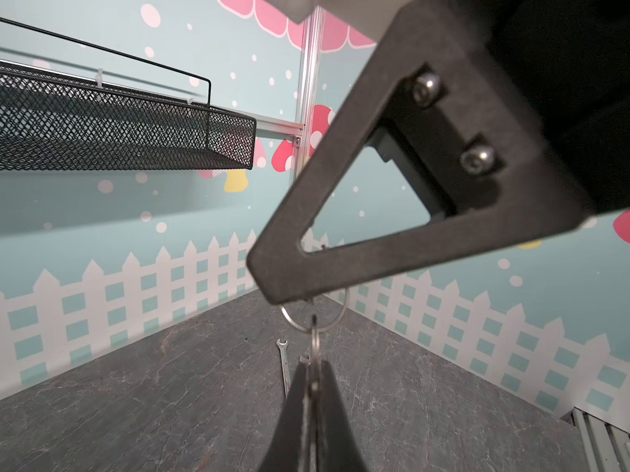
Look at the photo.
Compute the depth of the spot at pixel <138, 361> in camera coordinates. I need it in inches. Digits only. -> 18.7
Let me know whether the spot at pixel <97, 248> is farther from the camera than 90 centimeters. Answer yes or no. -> No
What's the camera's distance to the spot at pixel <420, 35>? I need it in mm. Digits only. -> 64
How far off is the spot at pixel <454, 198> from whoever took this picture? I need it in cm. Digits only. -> 7.9
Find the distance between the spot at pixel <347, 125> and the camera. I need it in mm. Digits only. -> 70
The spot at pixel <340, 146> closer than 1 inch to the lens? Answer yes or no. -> No
